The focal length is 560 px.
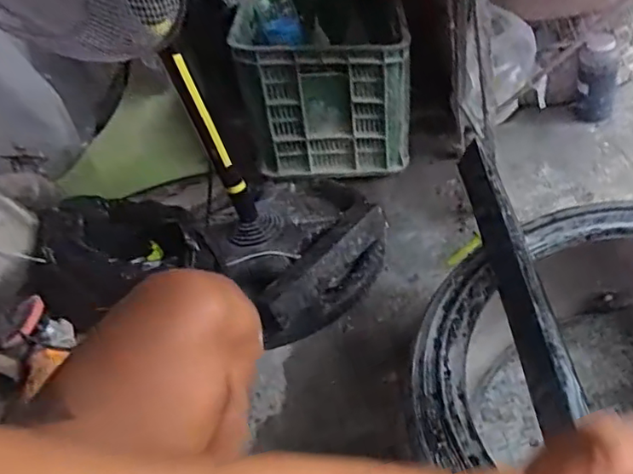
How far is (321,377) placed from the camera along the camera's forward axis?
3.282 ft

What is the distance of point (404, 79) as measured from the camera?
1189mm

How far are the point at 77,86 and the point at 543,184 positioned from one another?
41.10 inches

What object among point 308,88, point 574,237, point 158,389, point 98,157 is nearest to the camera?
point 158,389

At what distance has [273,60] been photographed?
116.7cm

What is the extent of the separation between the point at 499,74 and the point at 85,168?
1.017m

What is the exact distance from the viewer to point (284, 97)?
4.097 feet

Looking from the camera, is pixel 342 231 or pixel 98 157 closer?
pixel 342 231

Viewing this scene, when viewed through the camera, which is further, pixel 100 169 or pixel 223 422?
pixel 100 169

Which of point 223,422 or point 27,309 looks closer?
point 223,422

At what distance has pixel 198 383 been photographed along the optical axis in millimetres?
500

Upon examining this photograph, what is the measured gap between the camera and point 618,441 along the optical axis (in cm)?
36.8

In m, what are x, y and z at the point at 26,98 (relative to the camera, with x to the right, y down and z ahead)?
(-0.597, -0.290, 1.418)

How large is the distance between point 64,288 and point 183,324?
2.346 feet

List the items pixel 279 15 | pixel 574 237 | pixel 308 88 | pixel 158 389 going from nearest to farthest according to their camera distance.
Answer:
pixel 158 389 < pixel 574 237 < pixel 308 88 < pixel 279 15

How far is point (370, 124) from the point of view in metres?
1.256

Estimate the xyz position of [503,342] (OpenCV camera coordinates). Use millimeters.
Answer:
(318, 179, 888)

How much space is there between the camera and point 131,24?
2.810 feet

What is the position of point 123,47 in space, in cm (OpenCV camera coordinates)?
(-25.0, -25.8, 88.3)

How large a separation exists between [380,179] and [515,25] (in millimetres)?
479

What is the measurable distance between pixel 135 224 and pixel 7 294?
238 millimetres

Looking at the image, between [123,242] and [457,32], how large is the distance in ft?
2.510

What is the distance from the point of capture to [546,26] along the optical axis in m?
1.268
